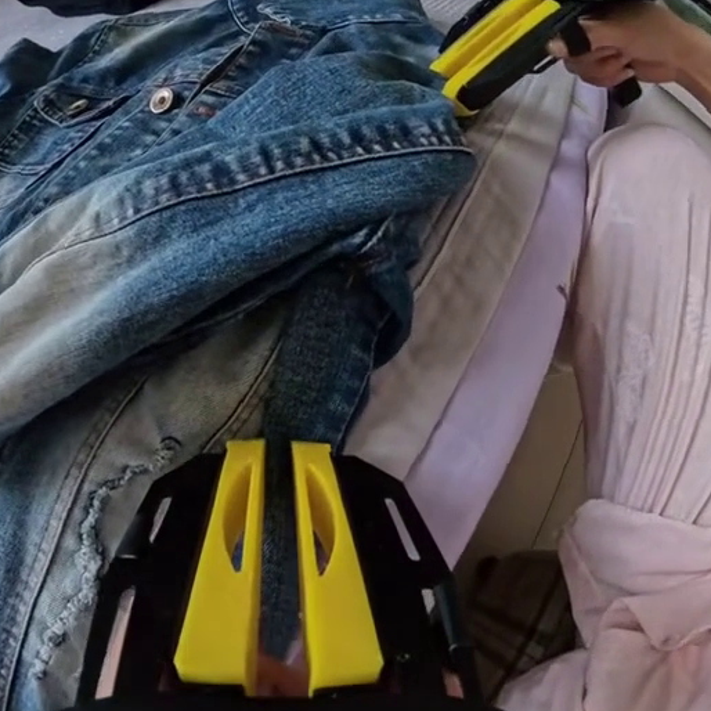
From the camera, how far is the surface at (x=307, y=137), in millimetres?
The camera is 162 millimetres from the surface at (x=307, y=137).
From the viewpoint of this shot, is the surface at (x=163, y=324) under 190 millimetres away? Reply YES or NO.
YES
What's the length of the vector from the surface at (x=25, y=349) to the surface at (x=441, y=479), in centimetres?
I'd say 20.5 centimetres.
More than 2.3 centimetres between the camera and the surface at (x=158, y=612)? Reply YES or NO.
YES
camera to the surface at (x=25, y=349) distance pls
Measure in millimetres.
The depth is 116 millimetres.
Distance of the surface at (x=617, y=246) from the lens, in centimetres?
I'd say 27.9 centimetres.
